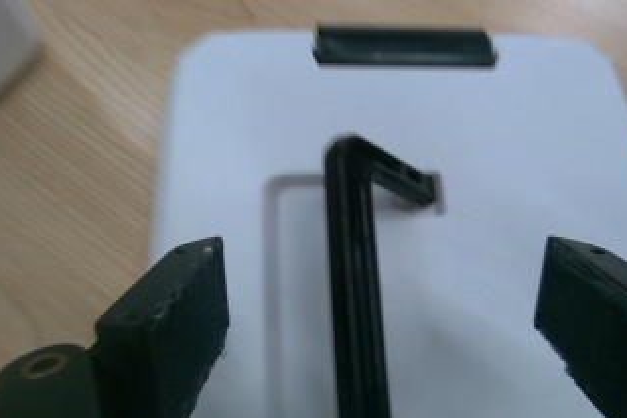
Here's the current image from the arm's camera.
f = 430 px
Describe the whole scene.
A white panel with rounded corners lies on a tan surface, with black pieces on it, one of them long and bent at its end. Dark gripper fingers come in from the left and right. The picture is rather blurry, and part of a pale object shows in the top left corner.
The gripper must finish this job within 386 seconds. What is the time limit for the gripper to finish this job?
386 seconds
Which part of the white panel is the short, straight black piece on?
Its far edge
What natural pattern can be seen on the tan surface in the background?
Woodgrain
